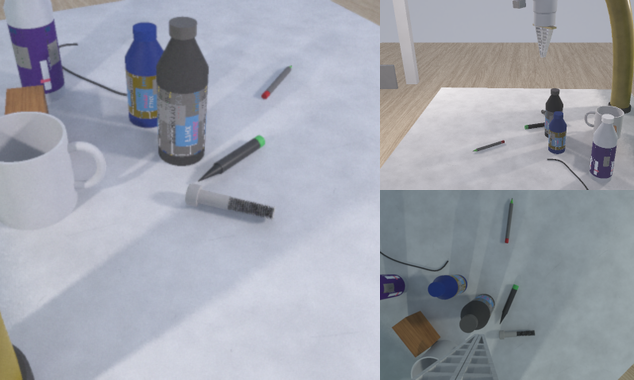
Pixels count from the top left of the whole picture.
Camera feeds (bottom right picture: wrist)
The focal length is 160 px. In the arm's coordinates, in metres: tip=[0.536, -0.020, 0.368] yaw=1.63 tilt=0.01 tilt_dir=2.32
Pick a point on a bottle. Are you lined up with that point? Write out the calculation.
Bottle: pixel (477, 313)
Going straight down, the gripper lands at: (499, 297)
Error right in the picture ≈ -0.031 m
Error up in the picture ≈ -0.008 m
Picture right, in the arm's axes = (cos(yaw), sin(yaw)) = (cos(1.63), sin(1.63)) = (-0.059, 0.998)
Picture up, in the arm's axes = (-sin(yaw), cos(yaw)) = (-0.998, -0.059)
Move = error right × picture right + error up × picture up = -0.031 × (-0.059, 0.998) + (-0.008) × (-0.998, -0.059) = (0.010, -0.030) m
Target = tip + move = (0.536, -0.020) + (0.010, -0.030) = (0.546, -0.050) m
Distance to move = √(0.010² + (-0.030)²) = 0.032 m
Lined up (within 0.02 m)? 0.032 ≥ 0.02, so no
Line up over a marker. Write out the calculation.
Marker: pixel (509, 301)
Going straight down, the gripper lands at: (499, 297)
Error right in the picture ≈ 0.028 m
Error up in the picture ≈ -0.010 m
Picture right, in the arm's axes = (cos(yaw), sin(yaw)) = (cos(1.63), sin(1.63)) = (-0.059, 0.998)
Picture up, in the arm's axes = (-sin(yaw), cos(yaw)) = (-0.998, -0.059)
Move = error right × picture right + error up × picture up = 0.028 × (-0.059, 0.998) + (-0.010) × (-0.998, -0.059) = (0.008, 0.029) m
Target = tip + move = (0.536, -0.020) + (0.008, 0.029) = (0.544, 0.009) m
Distance to move = √(0.008² + 0.029²) = 0.030 m
Lined up before moving (within 0.02 m)? 0.030 ≥ 0.02, so no
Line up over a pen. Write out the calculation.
Pen: pixel (509, 222)
Going straight down, the gripper lands at: (499, 297)
Error right in the picture ≈ 0.026 m
Error up in the picture ≈ 0.203 m
Picture right, in the arm's axes = (cos(yaw), sin(yaw)) = (cos(1.63), sin(1.63)) = (-0.059, 0.998)
Picture up, in the arm's axes = (-sin(yaw), cos(yaw)) = (-0.998, -0.059)
Move = error right × picture right + error up × picture up = 0.026 × (-0.059, 0.998) + 0.203 × (-0.998, -0.059) = (-0.204, 0.014) m
Target = tip + move = (0.536, -0.020) + (-0.204, 0.014) = (0.332, -0.006) m
Distance to move = √((-0.204)² + 0.014²) = 0.204 m
Lined up before moving (within 0.02 m)? 0.204 ≥ 0.02, so no
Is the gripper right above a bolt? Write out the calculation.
Bolt: pixel (515, 333)
Going straight down, the gripper lands at: (499, 297)
Error right in the picture ≈ 0.046 m
Error up in the picture ≈ -0.097 m
Picture right, in the arm's axes = (cos(yaw), sin(yaw)) = (cos(1.63), sin(1.63)) = (-0.059, 0.998)
Picture up, in the arm's axes = (-sin(yaw), cos(yaw)) = (-0.998, -0.059)
Move = error right × picture right + error up × picture up = 0.046 × (-0.059, 0.998) + (-0.097) × (-0.998, -0.059) = (0.094, 0.052) m
Target = tip + move = (0.536, -0.020) + (0.094, 0.052) = (0.630, 0.032) m
Distance to move = √(0.094² + 0.052²) = 0.107 m
Lined up (within 0.02 m)? 0.107 ≥ 0.02, so no
